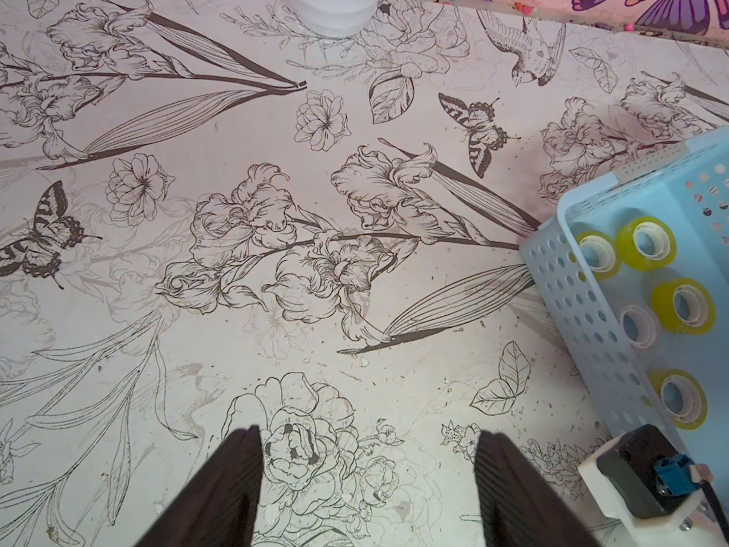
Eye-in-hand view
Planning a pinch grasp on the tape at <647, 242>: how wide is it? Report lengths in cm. 5.5 centimetres.
